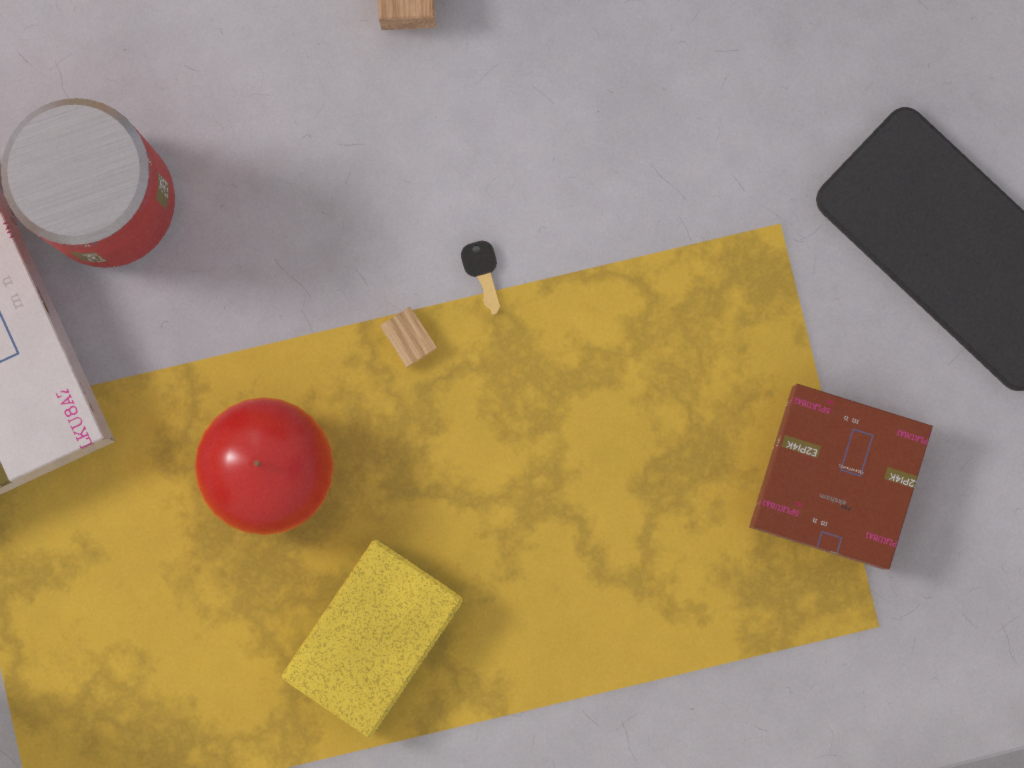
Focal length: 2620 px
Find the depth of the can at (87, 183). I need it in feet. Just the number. 4.3
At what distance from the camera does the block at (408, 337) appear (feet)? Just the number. 4.6
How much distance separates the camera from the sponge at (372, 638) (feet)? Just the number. 4.5
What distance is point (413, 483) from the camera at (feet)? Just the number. 4.6
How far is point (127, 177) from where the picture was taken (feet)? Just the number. 4.3
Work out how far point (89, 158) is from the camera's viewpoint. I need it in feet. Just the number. 4.3
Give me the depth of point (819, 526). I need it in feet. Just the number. 4.5
